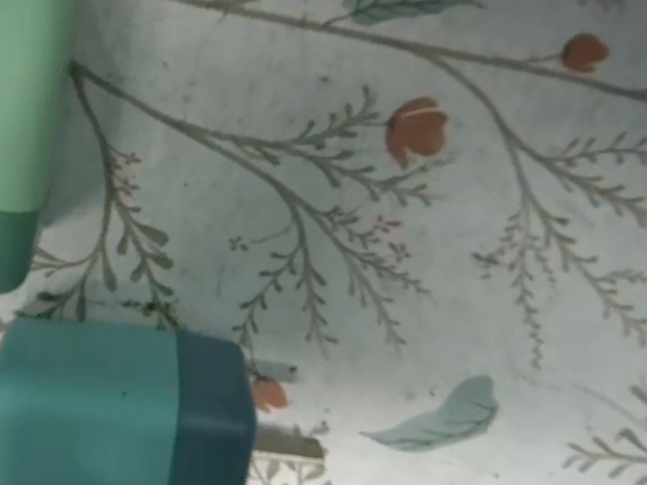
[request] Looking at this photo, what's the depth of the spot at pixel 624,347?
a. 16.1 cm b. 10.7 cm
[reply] a.
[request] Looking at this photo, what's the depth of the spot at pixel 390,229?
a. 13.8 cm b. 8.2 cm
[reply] a.
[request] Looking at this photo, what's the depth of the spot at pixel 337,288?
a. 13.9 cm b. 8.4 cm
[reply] a.
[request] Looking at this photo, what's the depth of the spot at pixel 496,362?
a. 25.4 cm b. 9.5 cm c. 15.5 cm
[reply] c.
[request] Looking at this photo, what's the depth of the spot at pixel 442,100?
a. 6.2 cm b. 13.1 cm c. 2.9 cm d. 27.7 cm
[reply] b.
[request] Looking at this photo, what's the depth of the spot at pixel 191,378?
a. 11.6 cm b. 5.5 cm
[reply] a.
